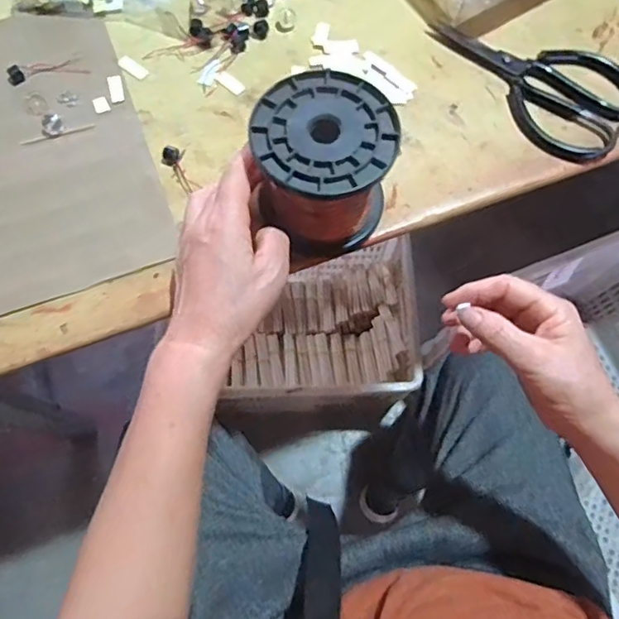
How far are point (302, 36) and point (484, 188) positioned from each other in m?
0.213

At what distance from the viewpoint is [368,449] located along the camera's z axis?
108.4 cm

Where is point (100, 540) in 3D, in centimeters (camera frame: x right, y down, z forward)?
(-11.3, 12.6, 29.5)

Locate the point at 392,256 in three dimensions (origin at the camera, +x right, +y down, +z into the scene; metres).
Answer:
(0.164, -0.104, 1.073)

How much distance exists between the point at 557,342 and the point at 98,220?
350 mm

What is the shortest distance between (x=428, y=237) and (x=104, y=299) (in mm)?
929

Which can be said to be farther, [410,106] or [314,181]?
[410,106]

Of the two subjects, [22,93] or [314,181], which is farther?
[22,93]

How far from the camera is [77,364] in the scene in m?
1.131

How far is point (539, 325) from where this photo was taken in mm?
374

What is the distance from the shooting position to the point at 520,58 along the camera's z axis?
48.2 centimetres

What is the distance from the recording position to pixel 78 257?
41.6 cm

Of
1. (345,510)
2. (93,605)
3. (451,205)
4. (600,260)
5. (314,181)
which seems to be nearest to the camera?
(93,605)

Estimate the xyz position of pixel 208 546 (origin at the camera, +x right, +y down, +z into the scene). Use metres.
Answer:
(-0.100, 0.234, 0.536)

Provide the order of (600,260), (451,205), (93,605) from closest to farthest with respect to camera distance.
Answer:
(93,605), (451,205), (600,260)

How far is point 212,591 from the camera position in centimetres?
50.8

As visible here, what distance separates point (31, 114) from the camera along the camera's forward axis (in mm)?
455

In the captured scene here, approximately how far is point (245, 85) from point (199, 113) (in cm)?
4.8

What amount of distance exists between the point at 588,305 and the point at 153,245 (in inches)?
42.40

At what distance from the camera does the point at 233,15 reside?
0.490m

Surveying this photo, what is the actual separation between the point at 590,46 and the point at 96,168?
0.452m

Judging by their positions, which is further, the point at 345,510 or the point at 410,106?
the point at 345,510

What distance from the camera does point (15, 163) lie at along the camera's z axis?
44.2cm
